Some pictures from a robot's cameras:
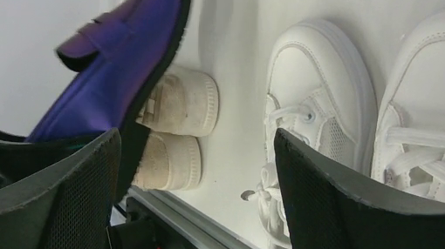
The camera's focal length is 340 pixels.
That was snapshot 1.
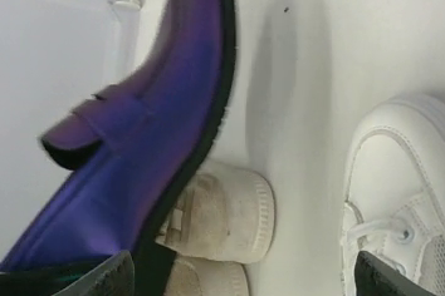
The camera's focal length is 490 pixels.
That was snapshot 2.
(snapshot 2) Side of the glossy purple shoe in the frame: left.
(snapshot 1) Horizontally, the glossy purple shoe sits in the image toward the left.
